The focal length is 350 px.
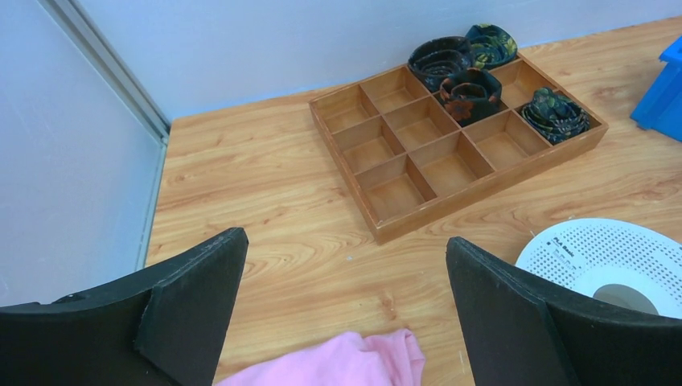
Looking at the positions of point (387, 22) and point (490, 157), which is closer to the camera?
point (490, 157)

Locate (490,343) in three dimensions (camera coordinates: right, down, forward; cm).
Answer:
(4.2, 4.3, 10.1)

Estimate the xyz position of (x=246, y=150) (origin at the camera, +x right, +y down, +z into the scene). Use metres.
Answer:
(-0.170, -0.077, 0.585)

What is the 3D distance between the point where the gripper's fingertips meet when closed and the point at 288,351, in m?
0.306

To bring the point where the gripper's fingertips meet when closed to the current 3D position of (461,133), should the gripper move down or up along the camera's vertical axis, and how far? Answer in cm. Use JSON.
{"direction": "up", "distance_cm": 10.6}

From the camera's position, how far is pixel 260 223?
50.2 cm

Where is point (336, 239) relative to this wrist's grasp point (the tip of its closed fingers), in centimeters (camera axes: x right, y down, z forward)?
(-1.4, 3.9, 32.3)

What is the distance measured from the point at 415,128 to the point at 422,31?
0.575 ft

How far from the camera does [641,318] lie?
0.211 ft

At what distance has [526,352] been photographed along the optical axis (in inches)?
3.22

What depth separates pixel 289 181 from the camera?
0.538 m

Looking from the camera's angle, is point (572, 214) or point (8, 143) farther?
point (572, 214)

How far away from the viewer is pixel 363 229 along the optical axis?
475 mm

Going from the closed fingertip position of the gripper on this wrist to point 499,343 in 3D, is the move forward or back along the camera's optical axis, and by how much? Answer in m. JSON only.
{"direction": "back", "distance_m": 0.054}

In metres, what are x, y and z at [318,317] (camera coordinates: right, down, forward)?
(-0.035, 0.145, 0.418)

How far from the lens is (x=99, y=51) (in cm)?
51.9

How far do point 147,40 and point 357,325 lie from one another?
52.5cm

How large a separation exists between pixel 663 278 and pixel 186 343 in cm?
41.9

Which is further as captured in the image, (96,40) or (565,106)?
(96,40)

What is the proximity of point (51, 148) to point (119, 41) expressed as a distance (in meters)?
0.210

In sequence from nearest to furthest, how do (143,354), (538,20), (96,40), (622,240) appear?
(143,354) → (622,240) → (96,40) → (538,20)

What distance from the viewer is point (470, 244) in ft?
0.415

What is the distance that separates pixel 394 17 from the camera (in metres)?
0.563

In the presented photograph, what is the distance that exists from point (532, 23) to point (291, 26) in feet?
1.387

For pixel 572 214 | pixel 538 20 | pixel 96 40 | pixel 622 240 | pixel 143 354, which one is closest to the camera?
pixel 143 354

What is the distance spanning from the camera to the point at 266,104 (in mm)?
645

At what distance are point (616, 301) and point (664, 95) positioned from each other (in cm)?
32.3
